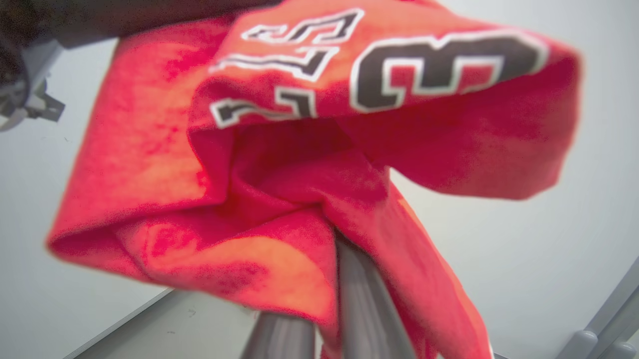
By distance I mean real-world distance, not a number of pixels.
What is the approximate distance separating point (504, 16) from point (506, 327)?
25.57 inches

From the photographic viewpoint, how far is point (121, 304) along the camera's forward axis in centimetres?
54.7

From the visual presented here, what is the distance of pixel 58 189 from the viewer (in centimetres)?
39.5

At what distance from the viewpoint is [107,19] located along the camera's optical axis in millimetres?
83

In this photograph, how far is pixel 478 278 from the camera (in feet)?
1.802

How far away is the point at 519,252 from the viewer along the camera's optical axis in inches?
19.59

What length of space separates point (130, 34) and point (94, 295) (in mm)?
636

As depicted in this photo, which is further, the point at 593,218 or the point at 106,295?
the point at 106,295

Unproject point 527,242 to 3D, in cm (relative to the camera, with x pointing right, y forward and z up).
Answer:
(42.6, 48.6, -12.9)

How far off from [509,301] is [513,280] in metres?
0.054

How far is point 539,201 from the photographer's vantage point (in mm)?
460

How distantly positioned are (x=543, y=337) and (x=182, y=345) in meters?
0.849

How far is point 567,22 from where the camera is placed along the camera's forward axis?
36.3cm

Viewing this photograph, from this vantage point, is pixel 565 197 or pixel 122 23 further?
pixel 565 197

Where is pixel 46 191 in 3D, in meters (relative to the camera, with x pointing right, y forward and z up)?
(-0.448, 0.381, -0.020)

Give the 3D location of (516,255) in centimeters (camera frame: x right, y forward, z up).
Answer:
(41.6, 50.2, -16.1)

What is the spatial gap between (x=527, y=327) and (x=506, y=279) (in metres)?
0.129

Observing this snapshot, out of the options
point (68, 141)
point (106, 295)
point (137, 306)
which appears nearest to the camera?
point (68, 141)

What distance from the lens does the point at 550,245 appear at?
18.48 inches

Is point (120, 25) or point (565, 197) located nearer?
point (120, 25)

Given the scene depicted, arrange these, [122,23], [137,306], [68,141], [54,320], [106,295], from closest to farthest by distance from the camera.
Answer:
[122,23] → [68,141] → [54,320] → [106,295] → [137,306]

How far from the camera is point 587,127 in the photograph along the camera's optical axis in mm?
397

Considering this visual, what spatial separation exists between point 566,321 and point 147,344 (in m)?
0.965
